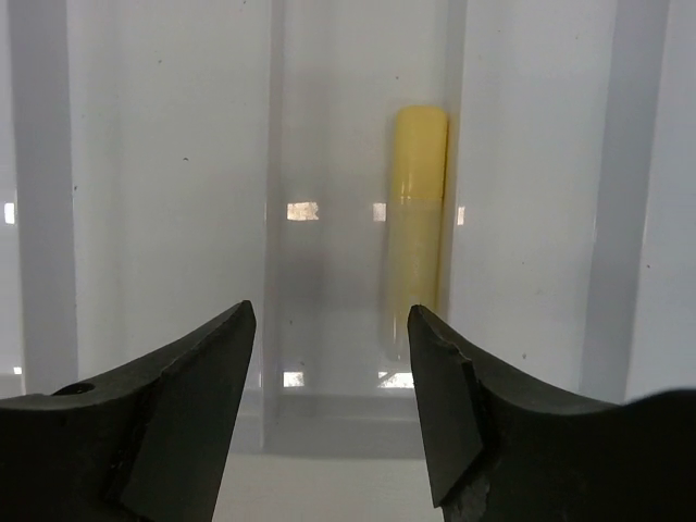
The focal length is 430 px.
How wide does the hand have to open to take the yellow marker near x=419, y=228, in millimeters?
Something like 24 millimeters.
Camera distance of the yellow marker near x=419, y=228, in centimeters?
I'd say 19.5 centimeters.
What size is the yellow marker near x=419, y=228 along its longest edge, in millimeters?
Looks like 123 millimeters.
